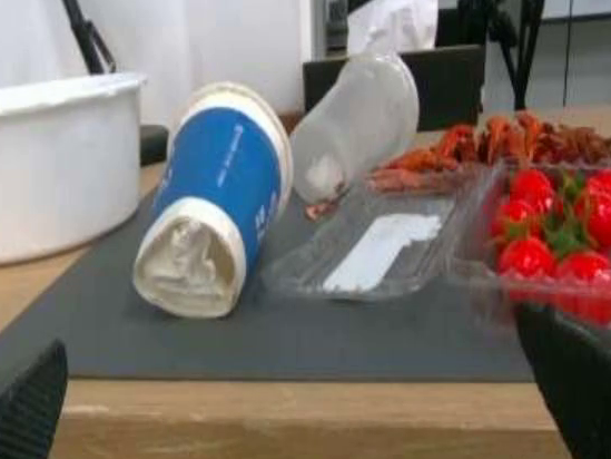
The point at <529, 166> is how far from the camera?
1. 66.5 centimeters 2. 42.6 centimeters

2.

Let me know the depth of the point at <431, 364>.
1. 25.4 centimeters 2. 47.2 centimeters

1.

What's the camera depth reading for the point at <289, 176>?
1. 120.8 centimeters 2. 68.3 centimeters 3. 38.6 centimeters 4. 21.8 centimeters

3.

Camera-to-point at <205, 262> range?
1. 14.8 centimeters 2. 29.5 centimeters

2.

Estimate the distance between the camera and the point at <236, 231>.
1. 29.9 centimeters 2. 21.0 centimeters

1.

